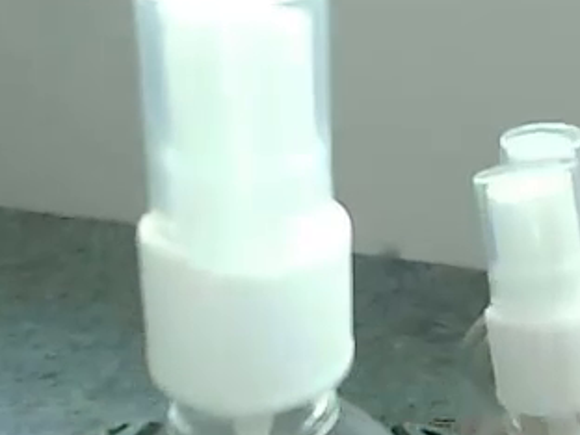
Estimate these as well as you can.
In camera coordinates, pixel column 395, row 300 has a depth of 40.7 cm.
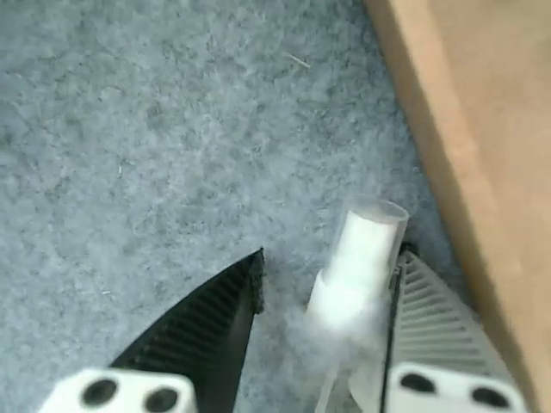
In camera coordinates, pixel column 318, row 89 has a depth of 10.8 cm.
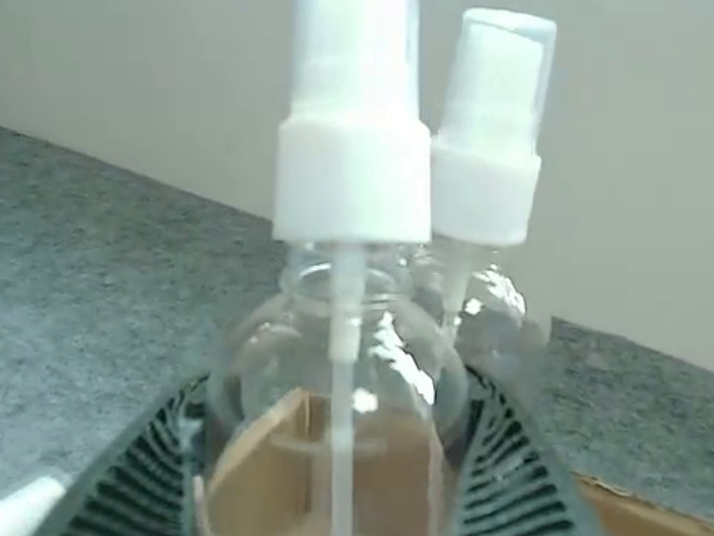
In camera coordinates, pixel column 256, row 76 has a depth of 37.7 cm.
